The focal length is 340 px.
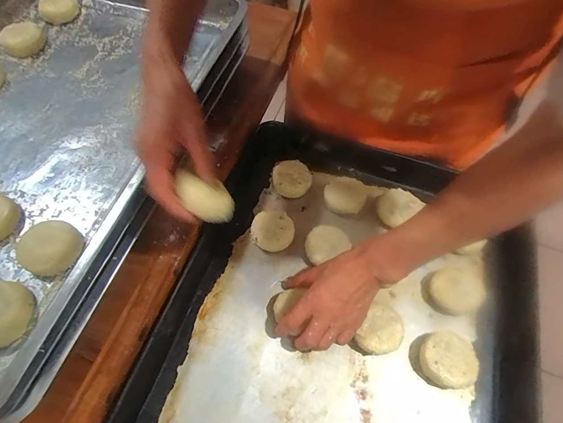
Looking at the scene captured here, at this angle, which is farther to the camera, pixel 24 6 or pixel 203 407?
pixel 24 6

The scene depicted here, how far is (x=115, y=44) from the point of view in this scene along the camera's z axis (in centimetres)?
52.1

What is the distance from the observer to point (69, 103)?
1.494ft

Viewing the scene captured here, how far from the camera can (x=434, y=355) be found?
1.345ft

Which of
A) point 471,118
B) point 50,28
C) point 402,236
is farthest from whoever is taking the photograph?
point 50,28

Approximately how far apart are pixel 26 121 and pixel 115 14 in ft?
0.81

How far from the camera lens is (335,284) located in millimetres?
384

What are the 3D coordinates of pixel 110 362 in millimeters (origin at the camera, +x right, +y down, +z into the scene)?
(-181, 159, 345)

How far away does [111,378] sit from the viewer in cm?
34.1

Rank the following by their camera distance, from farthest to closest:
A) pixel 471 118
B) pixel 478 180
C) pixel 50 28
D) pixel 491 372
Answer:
pixel 50 28 > pixel 471 118 > pixel 491 372 > pixel 478 180

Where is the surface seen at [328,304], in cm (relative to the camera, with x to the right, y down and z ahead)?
(5.0, 10.3, 38.2)

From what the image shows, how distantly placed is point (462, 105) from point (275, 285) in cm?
34.3

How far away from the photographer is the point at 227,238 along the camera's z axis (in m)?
0.48

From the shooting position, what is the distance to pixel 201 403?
0.38 meters

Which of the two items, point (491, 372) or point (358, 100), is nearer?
point (491, 372)

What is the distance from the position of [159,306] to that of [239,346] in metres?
0.11

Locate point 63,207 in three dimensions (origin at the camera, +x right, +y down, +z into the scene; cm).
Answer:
(-25.4, -0.5, 37.5)

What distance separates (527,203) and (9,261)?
1.605 feet

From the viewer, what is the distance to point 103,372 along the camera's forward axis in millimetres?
339

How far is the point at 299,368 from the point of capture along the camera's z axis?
416 millimetres

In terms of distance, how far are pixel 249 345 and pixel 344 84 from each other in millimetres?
389

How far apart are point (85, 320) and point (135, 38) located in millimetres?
435

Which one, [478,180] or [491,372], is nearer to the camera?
[478,180]
